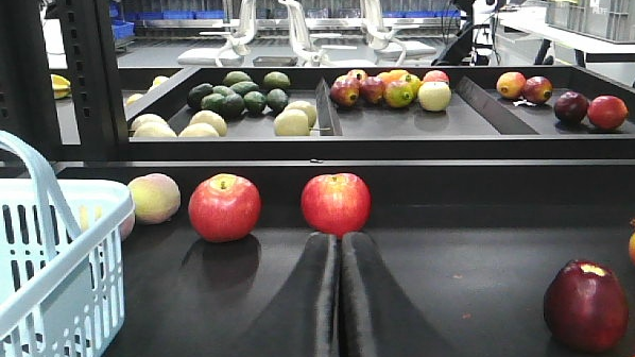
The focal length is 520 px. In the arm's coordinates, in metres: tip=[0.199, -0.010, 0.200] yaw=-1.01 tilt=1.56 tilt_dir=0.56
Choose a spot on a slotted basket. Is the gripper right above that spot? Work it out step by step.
Slotted basket: pixel (62, 312)
Where the gripper would land: below the picture
Error right in the picture ~ -0.219 m
Error up in the picture ~ 0.252 m
Picture right, in the arm's axes = (cos(yaw), sin(yaw)) = (cos(-1.01), sin(-1.01)) = (0.532, -0.847)
Picture up, in the arm's axes = (-sin(yaw), cos(yaw)) = (0.847, 0.532)
Move = error right * picture right + error up * picture up = -0.219 * (0.532, -0.847) + 0.252 * (0.847, 0.532) = (0.097, 0.320) m
Goal = tip + move = (0.199, -0.010) + (0.097, 0.320) = (0.296, 0.310) m
Length of the move = sqrt(0.097**2 + 0.320**2) = 0.334 m
Lined up (within 0.02 m)? 0.334 >= 0.02, so no
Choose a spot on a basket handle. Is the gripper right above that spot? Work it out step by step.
Basket handle: pixel (46, 187)
Where the gripper would land: below the picture
Error right in the picture ~ -0.214 m
Error up in the picture ~ 0.256 m
Picture right, in the arm's axes = (cos(yaw), sin(yaw)) = (cos(-1.01), sin(-1.01)) = (0.532, -0.847)
Picture up, in the arm's axes = (-sin(yaw), cos(yaw)) = (0.847, 0.532)
Move = error right * picture right + error up * picture up = -0.214 * (0.532, -0.847) + 0.256 * (0.847, 0.532) = (0.103, 0.317) m
Goal = tip + move = (0.199, -0.010) + (0.103, 0.317) = (0.302, 0.307) m
Length of the move = sqrt(0.103**2 + 0.317**2) = 0.333 m
Lined up (within 0.02 m)? 0.333 >= 0.02, so no
